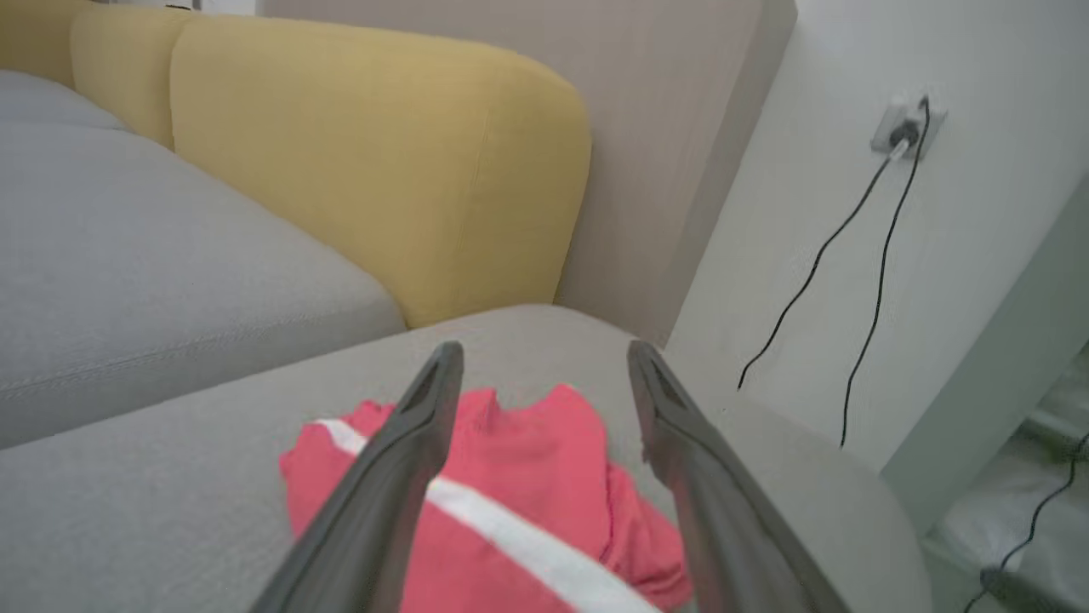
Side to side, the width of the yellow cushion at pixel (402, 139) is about 35 cm.
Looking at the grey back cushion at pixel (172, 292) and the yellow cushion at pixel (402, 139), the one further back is the yellow cushion.
